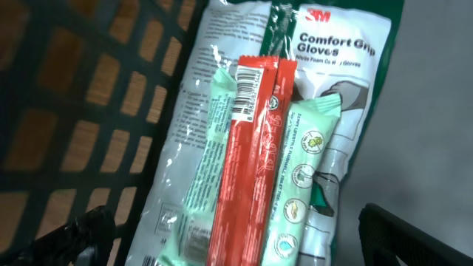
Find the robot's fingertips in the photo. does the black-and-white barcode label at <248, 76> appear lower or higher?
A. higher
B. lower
A.
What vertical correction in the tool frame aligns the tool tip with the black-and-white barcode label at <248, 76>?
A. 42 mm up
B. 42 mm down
A.
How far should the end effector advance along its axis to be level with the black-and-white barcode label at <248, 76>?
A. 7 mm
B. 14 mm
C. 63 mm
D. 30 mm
C.
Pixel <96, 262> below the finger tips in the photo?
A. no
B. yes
B.
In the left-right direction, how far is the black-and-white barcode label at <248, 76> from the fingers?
7 mm to the right
